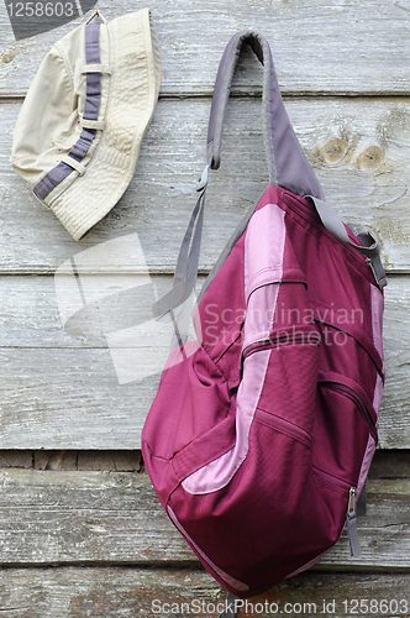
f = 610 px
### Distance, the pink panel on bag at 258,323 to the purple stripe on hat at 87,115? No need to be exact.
34 cm

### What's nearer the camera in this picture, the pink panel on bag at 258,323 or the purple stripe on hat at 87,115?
the pink panel on bag

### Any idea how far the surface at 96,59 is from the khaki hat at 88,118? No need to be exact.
7 cm

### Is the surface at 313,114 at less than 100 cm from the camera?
yes

